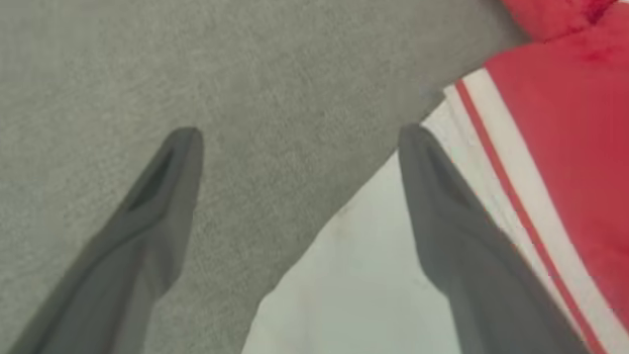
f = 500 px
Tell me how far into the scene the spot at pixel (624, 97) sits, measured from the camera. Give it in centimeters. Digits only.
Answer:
17.3
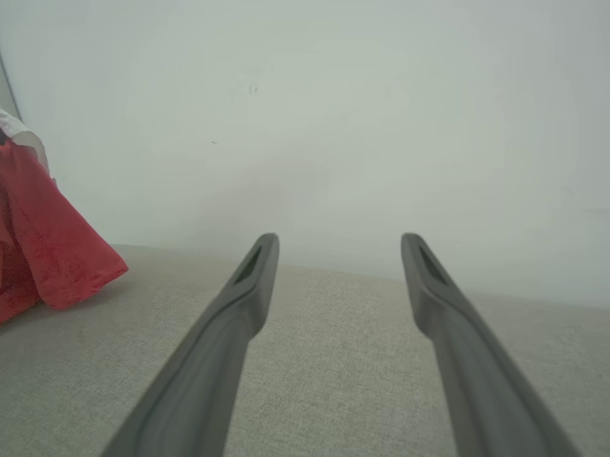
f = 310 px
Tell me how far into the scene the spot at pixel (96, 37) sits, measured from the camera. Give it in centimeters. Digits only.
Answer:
64.9
